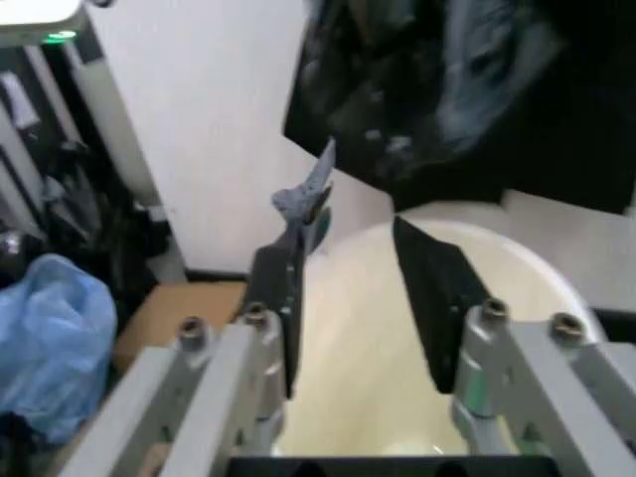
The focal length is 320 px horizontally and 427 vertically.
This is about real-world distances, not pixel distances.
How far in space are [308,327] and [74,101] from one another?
1.116 m

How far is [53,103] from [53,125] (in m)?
0.051

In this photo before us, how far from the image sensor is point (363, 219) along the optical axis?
0.600 m

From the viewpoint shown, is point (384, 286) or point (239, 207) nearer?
point (384, 286)

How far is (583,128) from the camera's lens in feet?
1.199

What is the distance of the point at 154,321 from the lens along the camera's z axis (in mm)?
759

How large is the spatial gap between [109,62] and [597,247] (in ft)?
3.114

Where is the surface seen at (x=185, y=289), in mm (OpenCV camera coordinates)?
(-322, 94, 812)

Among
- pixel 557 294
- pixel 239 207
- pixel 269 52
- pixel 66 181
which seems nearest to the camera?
pixel 557 294

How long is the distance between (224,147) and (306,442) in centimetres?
49.4

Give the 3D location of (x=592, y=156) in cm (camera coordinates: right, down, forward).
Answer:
(32.7, -7.3, 36.9)

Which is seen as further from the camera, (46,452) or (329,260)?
(46,452)

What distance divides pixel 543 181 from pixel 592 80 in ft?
0.338

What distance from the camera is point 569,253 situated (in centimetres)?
47.1

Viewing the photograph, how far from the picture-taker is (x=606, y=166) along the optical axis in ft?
1.197

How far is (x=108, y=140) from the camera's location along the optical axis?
1103mm

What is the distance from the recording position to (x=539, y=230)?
475 mm

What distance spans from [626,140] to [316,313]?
367 mm

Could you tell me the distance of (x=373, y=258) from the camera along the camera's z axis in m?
0.374

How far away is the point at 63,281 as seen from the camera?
0.678m

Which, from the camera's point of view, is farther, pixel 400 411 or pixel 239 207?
pixel 239 207

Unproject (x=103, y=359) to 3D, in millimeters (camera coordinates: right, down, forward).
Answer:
(-427, 183, 653)

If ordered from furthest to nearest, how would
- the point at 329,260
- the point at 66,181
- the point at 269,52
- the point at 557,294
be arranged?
the point at 66,181 > the point at 269,52 > the point at 329,260 > the point at 557,294
